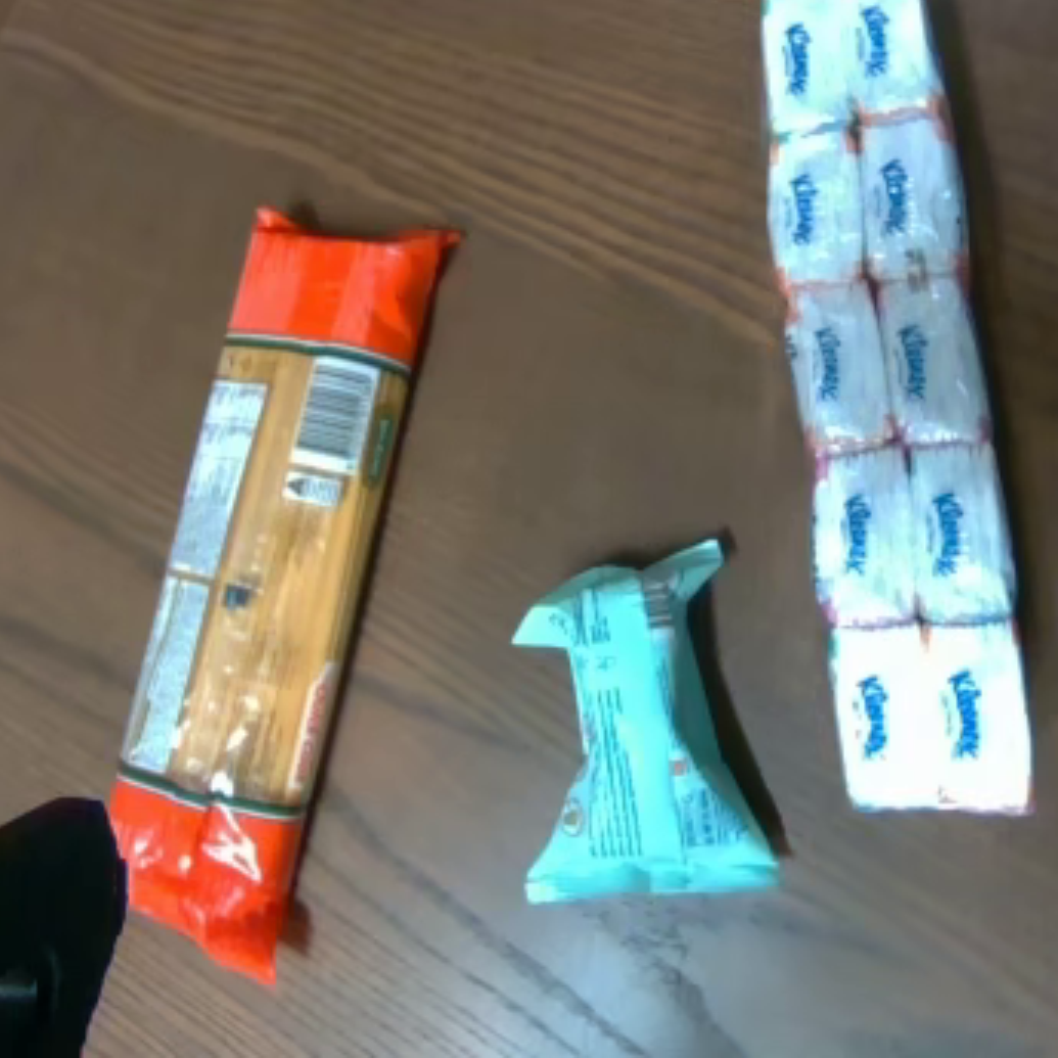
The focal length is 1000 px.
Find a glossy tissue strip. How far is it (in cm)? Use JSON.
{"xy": [893, 387], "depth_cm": 30.2}
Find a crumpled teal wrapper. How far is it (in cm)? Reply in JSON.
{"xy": [639, 734], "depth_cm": 33.0}
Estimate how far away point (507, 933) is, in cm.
37.7
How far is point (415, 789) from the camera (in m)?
0.396
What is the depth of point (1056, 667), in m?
0.342
